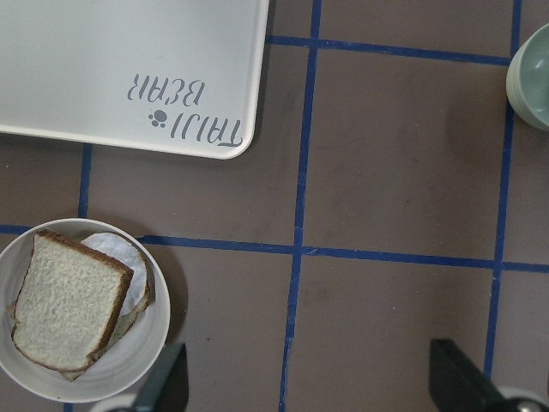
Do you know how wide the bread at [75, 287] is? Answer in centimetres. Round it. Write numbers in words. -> eleven centimetres
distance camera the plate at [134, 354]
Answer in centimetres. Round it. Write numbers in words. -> forty-four centimetres
